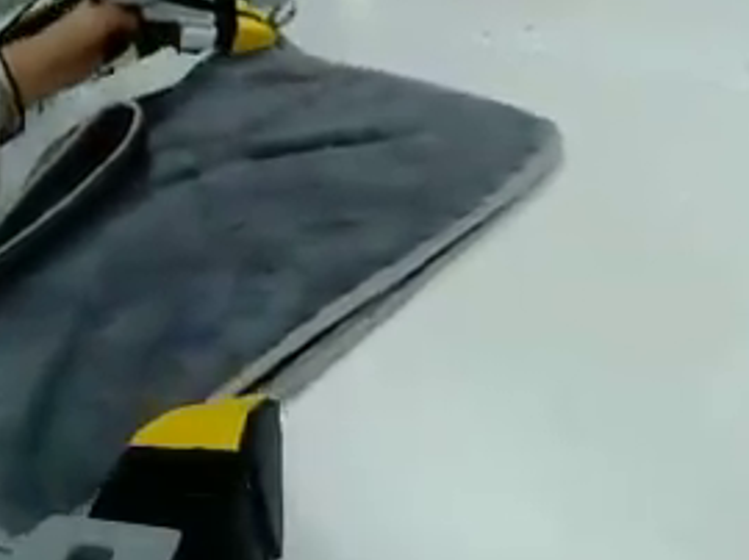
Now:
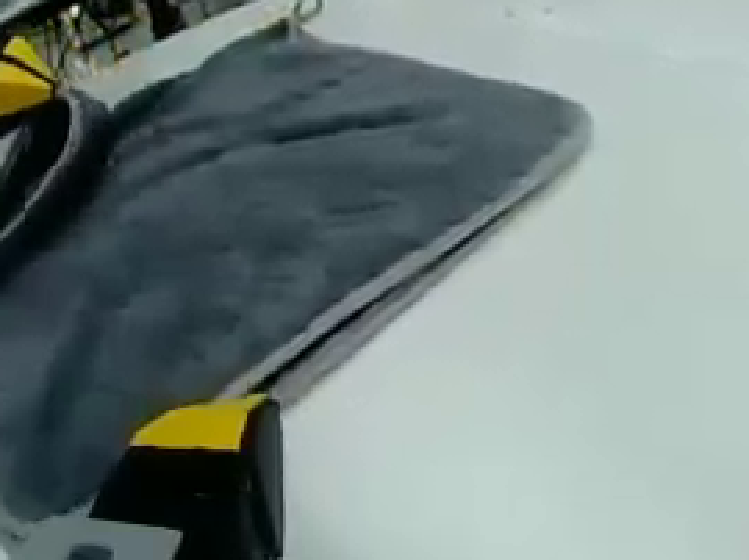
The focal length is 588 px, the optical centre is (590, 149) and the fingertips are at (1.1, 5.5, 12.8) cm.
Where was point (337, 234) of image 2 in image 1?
[312, 250]
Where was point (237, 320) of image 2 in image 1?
[215, 336]
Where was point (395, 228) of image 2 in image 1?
[367, 245]
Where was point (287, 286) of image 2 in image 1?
[263, 302]
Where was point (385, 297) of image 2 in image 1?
[357, 313]
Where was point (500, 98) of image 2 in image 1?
[474, 115]
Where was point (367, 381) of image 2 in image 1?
[345, 393]
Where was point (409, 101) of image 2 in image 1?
[384, 118]
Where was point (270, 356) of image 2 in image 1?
[246, 370]
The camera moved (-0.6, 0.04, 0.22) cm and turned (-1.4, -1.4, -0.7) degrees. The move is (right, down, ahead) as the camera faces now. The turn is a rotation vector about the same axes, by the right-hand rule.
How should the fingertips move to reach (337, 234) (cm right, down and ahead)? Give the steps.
Same point in image 1: (312, 250)
Lens distortion: too large to triangulate
Depth ≈ 21.6 cm
Right of the camera ≈ -10.1 cm
Down from the camera ≈ 3.3 cm
From the fingertips = (right, down, depth) − fingertips = (-10.1, 3.3, 21.6) − (1.1, 5.5, 12.8) = (-11.2, -2.2, 8.8) cm
Would closing now pinch that exact spot? no
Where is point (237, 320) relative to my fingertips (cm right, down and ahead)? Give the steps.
Same point in image 1: (215, 336)
Lens distortion: too large to triangulate
Depth ≈ 17.2 cm
Right of the camera ≈ -12.3 cm
Down from the camera ≈ 5.9 cm
From the fingertips = (right, down, depth) − fingertips = (-12.3, 5.9, 17.2) − (1.1, 5.5, 12.8) = (-13.4, 0.4, 4.4) cm
Would closing now pinch that exact spot? no
